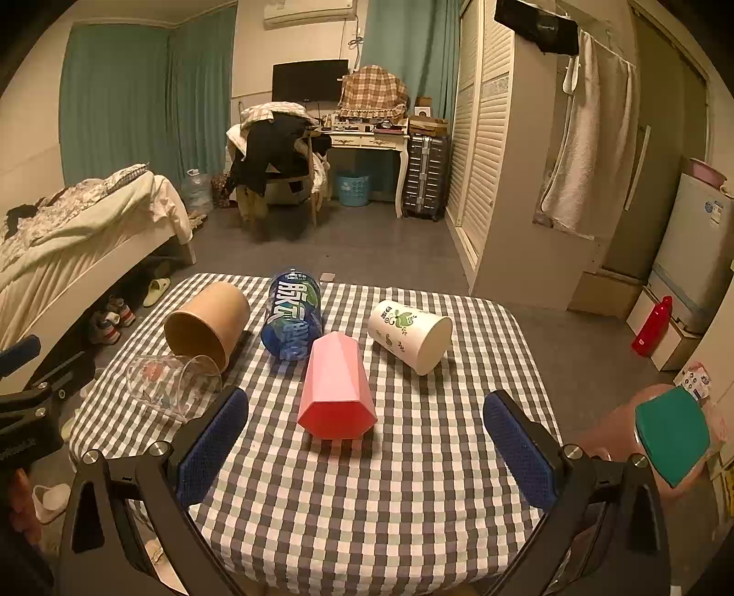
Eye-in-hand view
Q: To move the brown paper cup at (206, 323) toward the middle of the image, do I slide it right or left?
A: Right.
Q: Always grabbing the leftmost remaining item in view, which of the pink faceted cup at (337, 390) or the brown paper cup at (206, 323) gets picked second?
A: The pink faceted cup.
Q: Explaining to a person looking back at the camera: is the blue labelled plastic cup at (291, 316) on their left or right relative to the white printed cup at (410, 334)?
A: Right.
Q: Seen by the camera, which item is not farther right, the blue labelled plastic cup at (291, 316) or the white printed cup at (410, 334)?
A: The blue labelled plastic cup.
